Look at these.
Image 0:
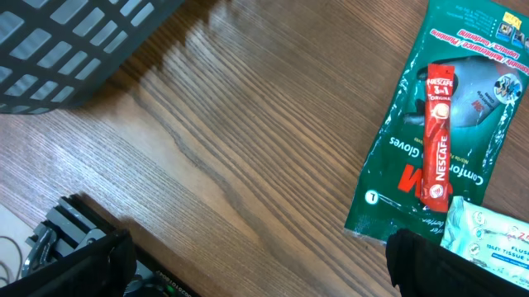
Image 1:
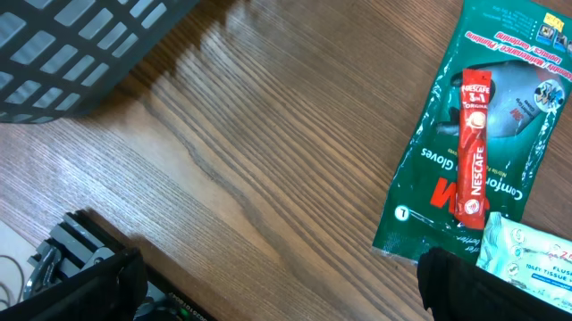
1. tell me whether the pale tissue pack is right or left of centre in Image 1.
right
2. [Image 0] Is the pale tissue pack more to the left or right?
right
